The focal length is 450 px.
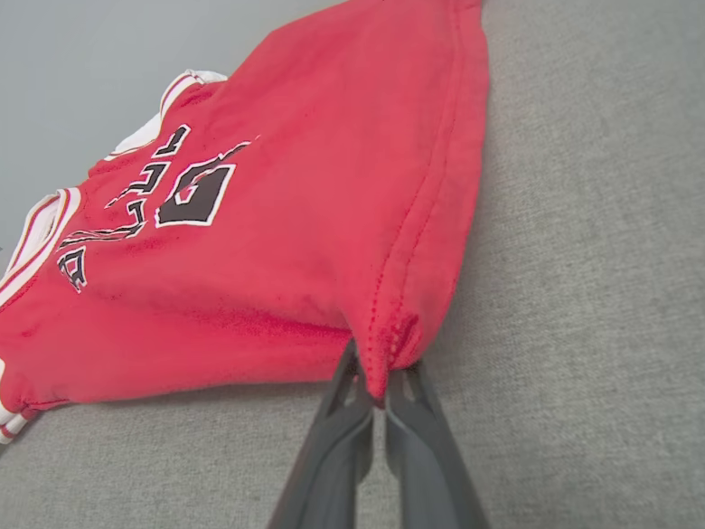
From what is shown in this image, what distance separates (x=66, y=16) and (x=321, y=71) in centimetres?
53.7

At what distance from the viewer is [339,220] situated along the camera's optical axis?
15.3 cm

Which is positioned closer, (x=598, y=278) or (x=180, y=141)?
(x=598, y=278)

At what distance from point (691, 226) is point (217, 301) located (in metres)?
0.155

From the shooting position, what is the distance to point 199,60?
0.643m

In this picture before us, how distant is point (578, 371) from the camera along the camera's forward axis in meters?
0.109

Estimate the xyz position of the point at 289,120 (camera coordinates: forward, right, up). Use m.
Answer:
(0.238, -0.032, 0.074)

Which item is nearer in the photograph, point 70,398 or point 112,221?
point 70,398

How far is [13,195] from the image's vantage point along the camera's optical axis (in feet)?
2.786

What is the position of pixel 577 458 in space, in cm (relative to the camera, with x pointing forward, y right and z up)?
(10.0, 5.4, -4.6)

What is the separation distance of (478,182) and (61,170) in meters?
0.858

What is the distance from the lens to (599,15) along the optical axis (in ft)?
0.592

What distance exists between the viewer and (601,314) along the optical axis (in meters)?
0.112

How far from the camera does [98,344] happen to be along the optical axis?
0.221m

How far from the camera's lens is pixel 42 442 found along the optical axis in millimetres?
225

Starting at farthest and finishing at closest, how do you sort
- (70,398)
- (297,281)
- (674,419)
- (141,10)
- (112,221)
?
(141,10) → (112,221) → (70,398) → (297,281) → (674,419)

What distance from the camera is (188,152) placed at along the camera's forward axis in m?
0.293

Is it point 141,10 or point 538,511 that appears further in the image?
point 141,10

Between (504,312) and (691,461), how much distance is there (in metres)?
0.056

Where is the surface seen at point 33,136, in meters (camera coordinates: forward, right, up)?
(0.749, -0.512, 0.204)

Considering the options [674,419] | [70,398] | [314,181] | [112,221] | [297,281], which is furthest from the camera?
[112,221]

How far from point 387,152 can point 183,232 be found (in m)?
0.110
